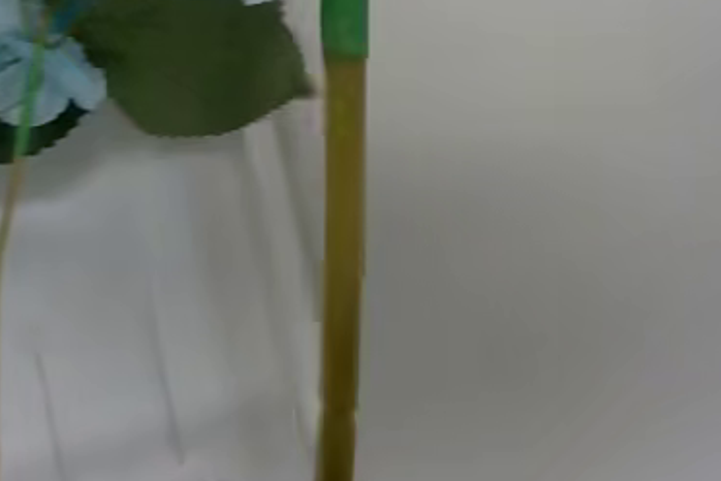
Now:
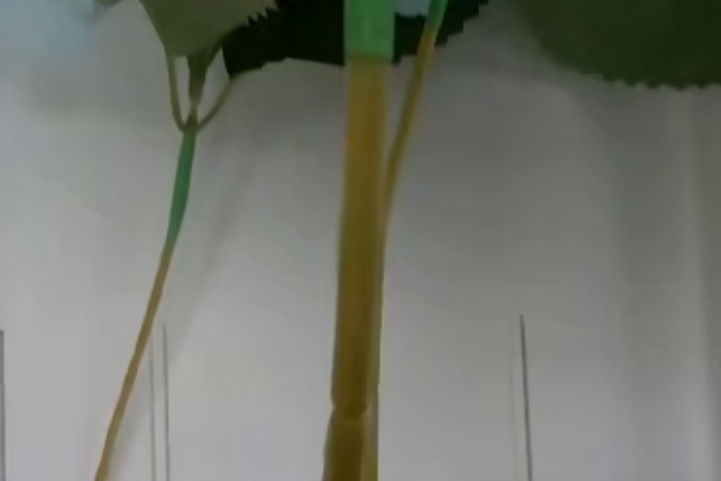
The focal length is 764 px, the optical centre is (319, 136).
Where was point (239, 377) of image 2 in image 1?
out of view
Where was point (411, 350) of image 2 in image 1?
[79, 341]
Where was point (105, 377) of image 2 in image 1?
out of view
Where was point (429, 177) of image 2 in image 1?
[73, 226]
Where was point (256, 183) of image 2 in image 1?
out of view
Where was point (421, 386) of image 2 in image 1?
[90, 363]
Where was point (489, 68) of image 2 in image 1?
[102, 149]
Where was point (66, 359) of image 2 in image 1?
out of view
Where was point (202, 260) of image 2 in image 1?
out of view
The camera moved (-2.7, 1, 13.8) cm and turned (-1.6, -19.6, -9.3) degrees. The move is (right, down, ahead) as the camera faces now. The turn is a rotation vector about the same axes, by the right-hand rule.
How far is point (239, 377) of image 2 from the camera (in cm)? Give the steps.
Same point in image 1: out of view, so can't triangulate
Depth by eye ≈ 23.1 cm
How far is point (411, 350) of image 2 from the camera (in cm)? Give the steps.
Same point in image 1: (79, 341)
Lens distortion: small
Without the rotation = (79, 341) rotated by (1.6, 19.6, 9.3) degrees = (321, 290)
Parallax in x = 321 - 411 = -90 px
Pixels from centre = 321 - 319 = 2 px
Depth = (focal length * move right - pixels from centre * move ahead) / parallax = (764 * (-2.7) - 2 * 13.8) / (-90) = (-2062.8 - 27.6) / (-90) = -2090.4 / (-90) = 23.2 cm
